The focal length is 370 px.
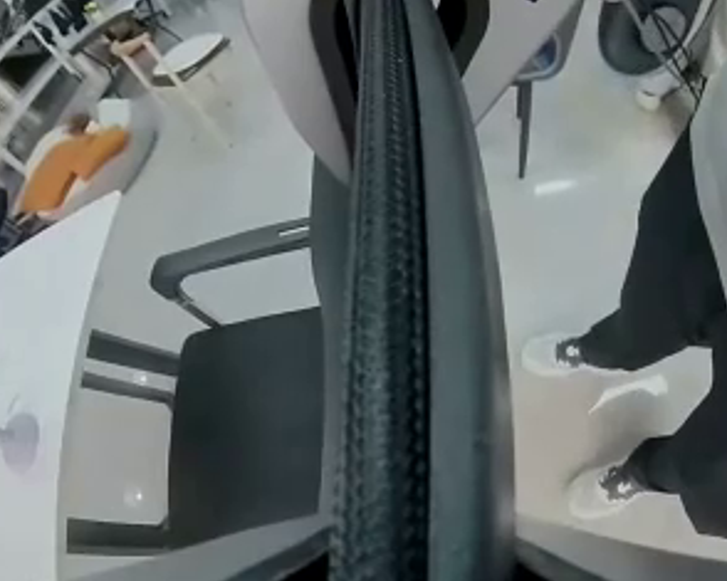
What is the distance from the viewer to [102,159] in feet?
6.213

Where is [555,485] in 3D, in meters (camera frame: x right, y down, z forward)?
(0.490, 0.500, 0.808)

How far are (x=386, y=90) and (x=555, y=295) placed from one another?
1100 millimetres

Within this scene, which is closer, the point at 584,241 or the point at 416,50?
the point at 416,50

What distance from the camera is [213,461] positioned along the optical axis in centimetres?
63.7

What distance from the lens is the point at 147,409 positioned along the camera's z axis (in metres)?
1.257

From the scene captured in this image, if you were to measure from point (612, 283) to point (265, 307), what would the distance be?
1.157 metres

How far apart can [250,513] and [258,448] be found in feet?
0.376

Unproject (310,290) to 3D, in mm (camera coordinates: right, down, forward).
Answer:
(-187, -1, 1312)

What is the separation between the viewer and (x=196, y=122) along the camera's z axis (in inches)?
84.02

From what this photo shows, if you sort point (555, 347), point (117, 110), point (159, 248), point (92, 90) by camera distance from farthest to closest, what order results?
point (92, 90) → point (117, 110) → point (159, 248) → point (555, 347)

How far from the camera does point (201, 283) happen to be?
59.06 inches

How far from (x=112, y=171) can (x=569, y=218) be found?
2306 mm

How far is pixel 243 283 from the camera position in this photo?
1.428 m

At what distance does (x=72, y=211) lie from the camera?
1861 millimetres

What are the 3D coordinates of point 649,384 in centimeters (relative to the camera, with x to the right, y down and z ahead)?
(77.9, 24.6, 83.4)

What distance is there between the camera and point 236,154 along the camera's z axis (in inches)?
72.32

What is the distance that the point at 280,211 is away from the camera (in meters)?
1.542

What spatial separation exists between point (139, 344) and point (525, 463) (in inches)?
37.66

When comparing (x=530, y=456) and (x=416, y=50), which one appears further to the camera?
(x=530, y=456)

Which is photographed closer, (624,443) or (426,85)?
(426,85)

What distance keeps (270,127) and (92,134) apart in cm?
119.4

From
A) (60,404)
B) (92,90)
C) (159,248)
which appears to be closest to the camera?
(60,404)
